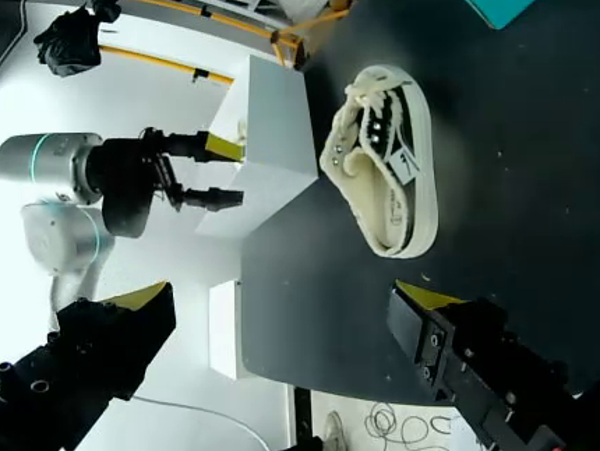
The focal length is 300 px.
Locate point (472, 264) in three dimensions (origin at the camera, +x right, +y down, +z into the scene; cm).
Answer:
(17.3, 4.4, 26.0)

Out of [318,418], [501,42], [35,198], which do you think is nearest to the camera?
[501,42]

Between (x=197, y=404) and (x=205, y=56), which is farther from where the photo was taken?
(x=205, y=56)

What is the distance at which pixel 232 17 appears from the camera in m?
1.965

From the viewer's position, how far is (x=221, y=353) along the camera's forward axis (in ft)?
4.325

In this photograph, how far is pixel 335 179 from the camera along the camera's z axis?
338mm

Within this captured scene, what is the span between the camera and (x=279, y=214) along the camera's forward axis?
64.3cm

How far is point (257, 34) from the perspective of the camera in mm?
1923

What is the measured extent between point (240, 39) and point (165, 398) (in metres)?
2.557

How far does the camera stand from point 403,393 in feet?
0.988

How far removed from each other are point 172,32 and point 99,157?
2.120 m

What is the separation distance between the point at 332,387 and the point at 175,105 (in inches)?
76.69

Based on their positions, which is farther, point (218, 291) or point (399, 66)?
point (218, 291)

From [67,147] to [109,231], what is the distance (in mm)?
120

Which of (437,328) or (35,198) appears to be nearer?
(437,328)

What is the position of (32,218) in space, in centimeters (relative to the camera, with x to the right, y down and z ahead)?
(-36.7, 0.7, 28.3)

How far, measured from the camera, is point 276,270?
2.038 feet

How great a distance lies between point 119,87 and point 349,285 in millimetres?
2018

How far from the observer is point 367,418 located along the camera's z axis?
1274 millimetres

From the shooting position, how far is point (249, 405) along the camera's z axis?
1530 mm

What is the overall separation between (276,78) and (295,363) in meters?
0.577

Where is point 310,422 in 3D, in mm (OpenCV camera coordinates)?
(88, 1327, 1652)

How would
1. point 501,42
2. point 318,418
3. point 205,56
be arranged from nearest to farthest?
1. point 501,42
2. point 318,418
3. point 205,56
